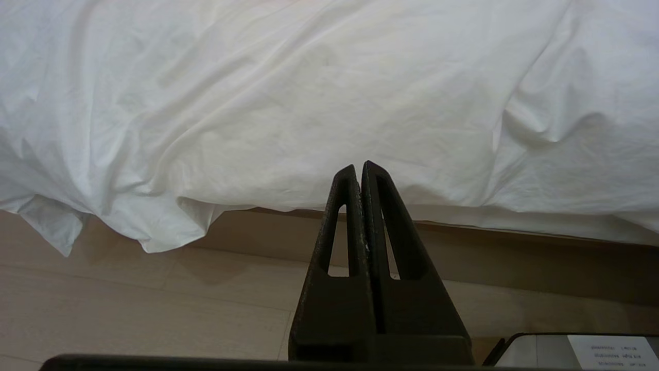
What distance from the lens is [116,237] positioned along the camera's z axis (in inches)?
38.55

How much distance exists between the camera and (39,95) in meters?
0.444

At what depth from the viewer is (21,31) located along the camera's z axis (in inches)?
18.35

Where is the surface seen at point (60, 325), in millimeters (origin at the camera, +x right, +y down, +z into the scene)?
(-675, 337, 831)

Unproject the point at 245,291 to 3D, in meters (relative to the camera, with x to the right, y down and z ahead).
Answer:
(-0.216, 0.254, 0.846)

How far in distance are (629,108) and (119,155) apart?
577 mm

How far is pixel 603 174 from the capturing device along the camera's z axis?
14.49 inches

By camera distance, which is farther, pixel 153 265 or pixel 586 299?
pixel 153 265

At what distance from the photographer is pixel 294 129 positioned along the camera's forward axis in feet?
1.197

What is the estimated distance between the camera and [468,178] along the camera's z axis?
1.189ft

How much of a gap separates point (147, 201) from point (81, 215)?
0.441 m

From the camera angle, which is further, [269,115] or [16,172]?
[16,172]

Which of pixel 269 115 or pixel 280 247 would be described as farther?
pixel 280 247

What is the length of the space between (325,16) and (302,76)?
76 millimetres

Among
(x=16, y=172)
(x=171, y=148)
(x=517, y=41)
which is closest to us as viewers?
(x=517, y=41)

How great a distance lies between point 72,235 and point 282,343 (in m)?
0.551

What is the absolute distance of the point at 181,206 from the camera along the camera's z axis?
0.465 meters

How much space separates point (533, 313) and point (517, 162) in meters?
0.512

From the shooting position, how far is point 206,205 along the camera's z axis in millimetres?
475

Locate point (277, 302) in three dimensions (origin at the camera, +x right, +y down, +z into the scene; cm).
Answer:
(-13.2, 27.4, 82.1)

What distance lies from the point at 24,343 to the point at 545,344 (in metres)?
1.110

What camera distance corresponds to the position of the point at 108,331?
0.813 meters

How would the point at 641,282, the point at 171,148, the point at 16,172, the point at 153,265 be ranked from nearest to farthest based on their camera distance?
the point at 171,148 → the point at 16,172 → the point at 641,282 → the point at 153,265
